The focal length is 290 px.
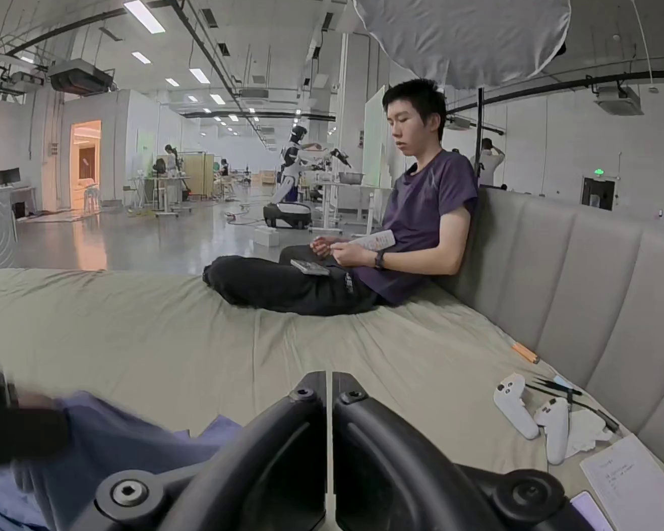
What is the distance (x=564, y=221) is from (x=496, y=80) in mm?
752

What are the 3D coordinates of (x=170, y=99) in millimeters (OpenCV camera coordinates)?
(-4179, -4220, 5773)

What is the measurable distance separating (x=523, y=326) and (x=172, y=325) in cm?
84.9

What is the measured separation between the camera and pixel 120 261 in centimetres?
253.1

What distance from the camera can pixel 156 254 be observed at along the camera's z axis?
282.8cm

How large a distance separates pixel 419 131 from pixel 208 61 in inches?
294.24

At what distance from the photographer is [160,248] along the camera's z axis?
306.1cm

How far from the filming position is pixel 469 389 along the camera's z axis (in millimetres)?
462

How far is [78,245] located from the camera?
9.728ft

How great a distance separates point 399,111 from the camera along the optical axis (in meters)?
0.79

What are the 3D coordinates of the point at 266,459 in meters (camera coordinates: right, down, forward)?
(-0.016, 0.049, 0.060)

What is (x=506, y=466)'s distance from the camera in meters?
0.29

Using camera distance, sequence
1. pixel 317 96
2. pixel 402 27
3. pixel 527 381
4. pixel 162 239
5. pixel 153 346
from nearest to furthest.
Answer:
1. pixel 527 381
2. pixel 153 346
3. pixel 402 27
4. pixel 162 239
5. pixel 317 96

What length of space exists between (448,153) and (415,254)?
1.054 ft

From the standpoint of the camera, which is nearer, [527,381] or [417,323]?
[527,381]

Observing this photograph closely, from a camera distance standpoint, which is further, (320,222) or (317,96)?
(317,96)

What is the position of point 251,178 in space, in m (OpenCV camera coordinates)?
(-1.915, -2.057, 6.446)

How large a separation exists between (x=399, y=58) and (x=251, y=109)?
22.227 feet

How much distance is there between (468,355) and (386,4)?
1233 mm

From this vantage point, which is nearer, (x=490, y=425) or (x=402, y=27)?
(x=490, y=425)

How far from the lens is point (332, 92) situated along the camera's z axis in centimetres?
644.8

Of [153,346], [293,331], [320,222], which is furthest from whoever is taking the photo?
[320,222]

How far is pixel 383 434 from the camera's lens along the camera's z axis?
0.222 feet
